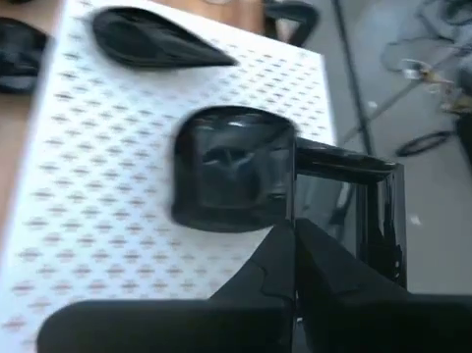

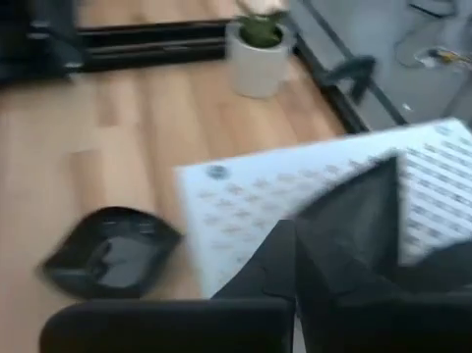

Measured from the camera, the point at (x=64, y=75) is 40.0 cm away.
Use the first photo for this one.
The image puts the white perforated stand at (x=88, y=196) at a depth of 18.7 cm.
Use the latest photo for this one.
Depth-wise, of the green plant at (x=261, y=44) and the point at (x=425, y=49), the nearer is the green plant at (x=261, y=44).
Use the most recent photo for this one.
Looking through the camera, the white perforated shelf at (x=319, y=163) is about 18.8 cm away.
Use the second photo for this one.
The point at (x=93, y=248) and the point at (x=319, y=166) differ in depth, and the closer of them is the point at (x=319, y=166).
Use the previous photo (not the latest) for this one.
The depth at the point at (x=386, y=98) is 196.4 cm.
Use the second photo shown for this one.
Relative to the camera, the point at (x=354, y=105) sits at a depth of 41.4 cm.
